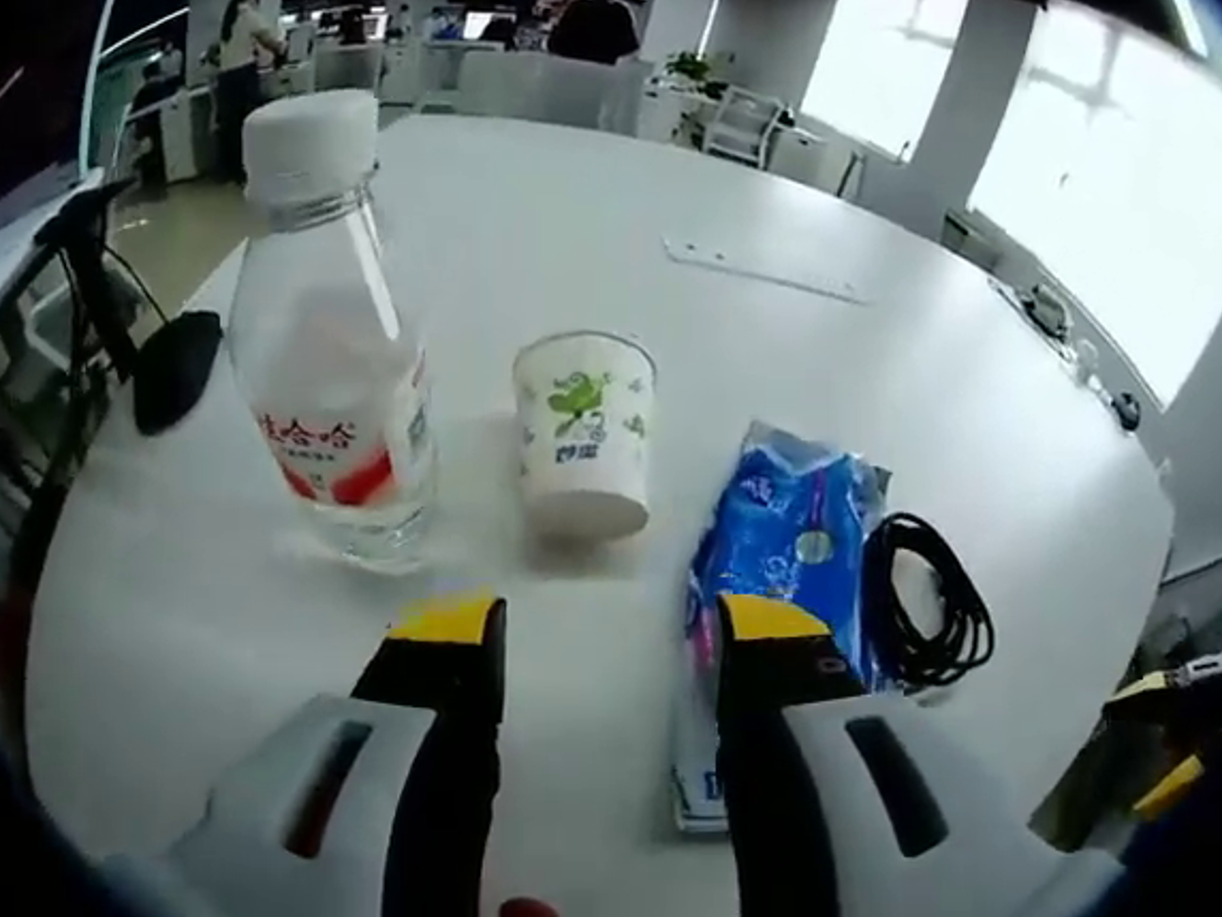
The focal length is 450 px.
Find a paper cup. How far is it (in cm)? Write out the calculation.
Pixel: (584, 383)
Endpoints: (584, 332), (584, 539)
Size in the image = 539 − 332 = 207 px
True size ≈ 9.1 cm
Distance = focal length × true size / size in the image = 450 × 9.1 / 207 = 19.8 cm
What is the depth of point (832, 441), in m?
0.292
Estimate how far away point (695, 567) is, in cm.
18.8
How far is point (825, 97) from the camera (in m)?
3.155
